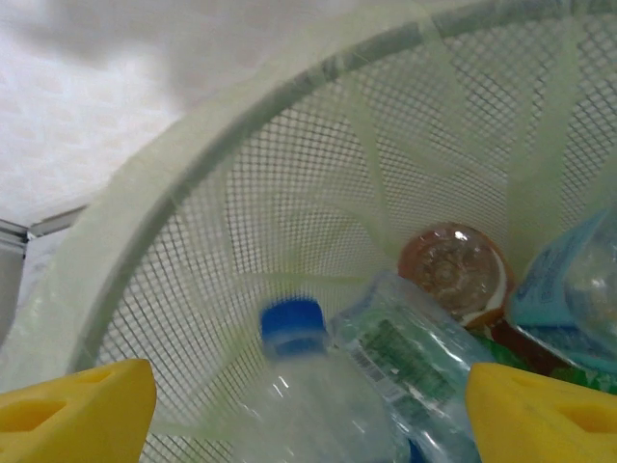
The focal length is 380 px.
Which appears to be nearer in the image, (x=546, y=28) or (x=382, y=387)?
(x=546, y=28)

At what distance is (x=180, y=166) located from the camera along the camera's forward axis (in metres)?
0.130

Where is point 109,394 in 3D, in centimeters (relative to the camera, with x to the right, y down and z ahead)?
(-3.9, 3.2, 7.4)

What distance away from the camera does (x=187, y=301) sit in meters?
0.155

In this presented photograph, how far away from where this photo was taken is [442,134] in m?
0.144

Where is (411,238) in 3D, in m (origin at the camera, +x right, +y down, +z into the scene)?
(0.060, 0.002, 0.221)

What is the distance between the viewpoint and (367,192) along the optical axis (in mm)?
173

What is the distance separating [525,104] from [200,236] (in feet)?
0.407

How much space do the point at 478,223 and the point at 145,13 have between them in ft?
1.035

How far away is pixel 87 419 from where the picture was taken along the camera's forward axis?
6.7 cm

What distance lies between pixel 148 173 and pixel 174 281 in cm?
4.3

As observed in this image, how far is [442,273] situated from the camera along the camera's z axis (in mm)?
202

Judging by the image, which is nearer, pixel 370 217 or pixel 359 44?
pixel 359 44

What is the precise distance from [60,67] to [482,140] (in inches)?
15.52

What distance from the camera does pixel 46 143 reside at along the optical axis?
1.526ft

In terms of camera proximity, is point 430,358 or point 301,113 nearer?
point 301,113

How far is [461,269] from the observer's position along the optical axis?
0.652ft

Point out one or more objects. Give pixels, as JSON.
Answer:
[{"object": "clear blue-capped bottle", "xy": [308, 387]}]
